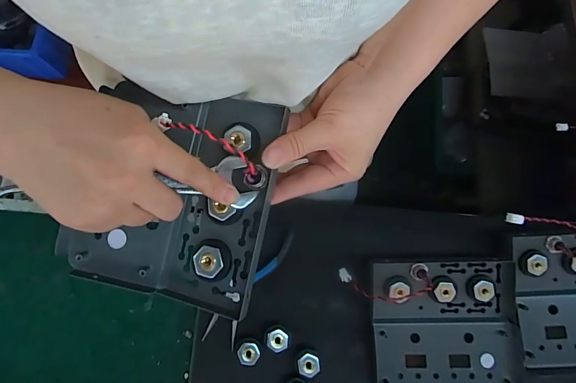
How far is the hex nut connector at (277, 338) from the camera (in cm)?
40.8
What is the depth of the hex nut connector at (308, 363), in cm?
40.2
